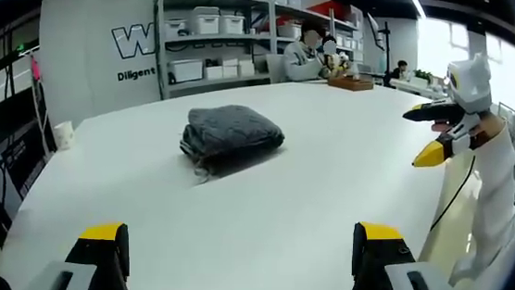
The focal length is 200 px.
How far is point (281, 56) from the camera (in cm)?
172.4
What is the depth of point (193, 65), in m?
2.29
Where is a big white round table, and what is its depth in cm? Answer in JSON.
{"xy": [244, 233], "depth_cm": 22.0}
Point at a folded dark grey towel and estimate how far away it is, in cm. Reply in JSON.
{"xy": [231, 133], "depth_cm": 34.3}
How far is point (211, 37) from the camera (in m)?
2.03
